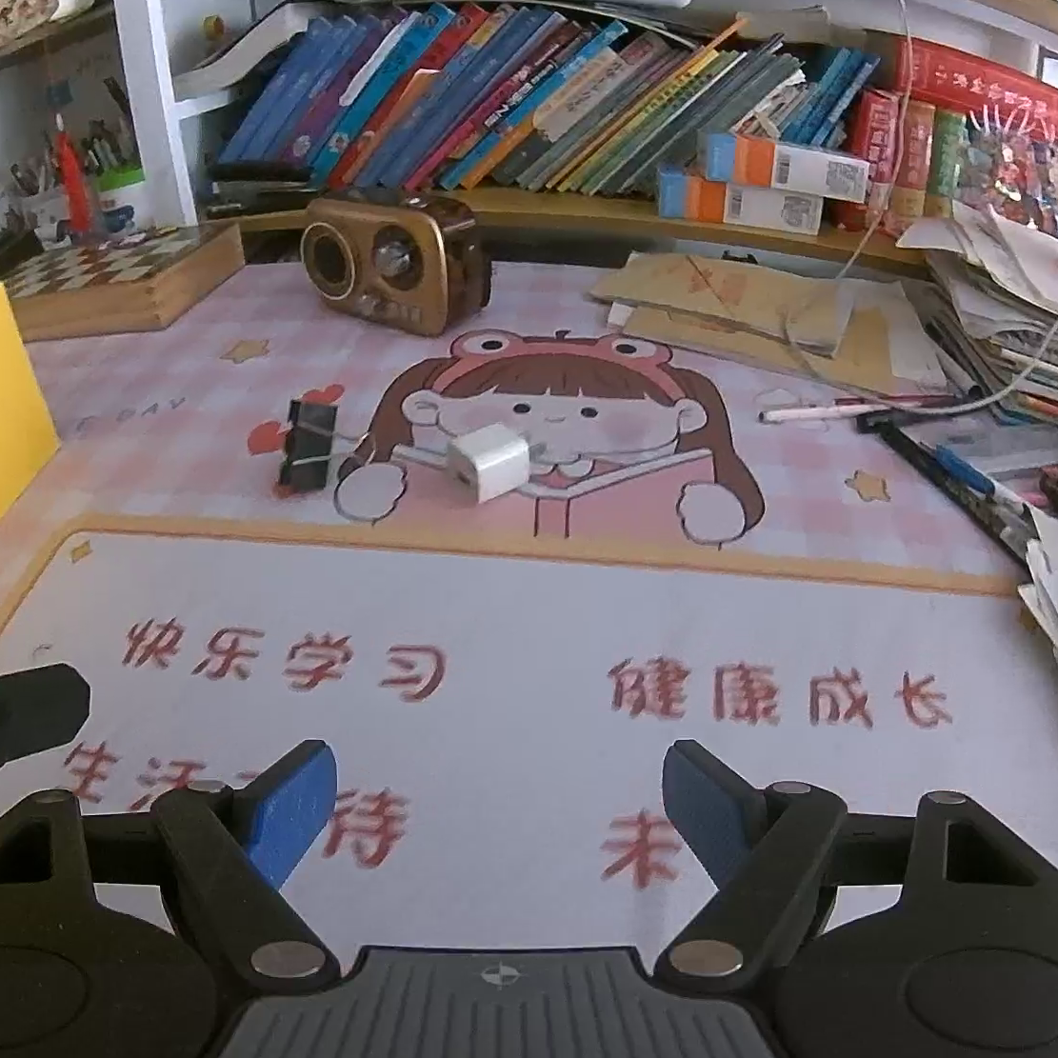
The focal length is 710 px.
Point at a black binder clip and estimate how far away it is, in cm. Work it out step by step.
Position in the image: (307, 446)
Edges: (301, 492), (314, 400)
Span in the image = √((314 − 301)² + (492 − 400)²) = 93 px
Physical span ≈ 4.4 cm
Depth = focal length × physical span / span in the image = 710 × 4.4 / 93 = 33.6 cm
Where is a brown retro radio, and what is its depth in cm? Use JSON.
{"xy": [389, 260], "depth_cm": 41.6}
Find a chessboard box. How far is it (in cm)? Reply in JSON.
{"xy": [128, 269], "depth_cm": 49.2}
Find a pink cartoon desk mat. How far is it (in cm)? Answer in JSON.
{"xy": [522, 617], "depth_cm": 27.7}
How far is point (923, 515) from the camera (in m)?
0.316
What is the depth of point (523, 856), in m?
0.207
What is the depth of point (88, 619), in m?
0.279
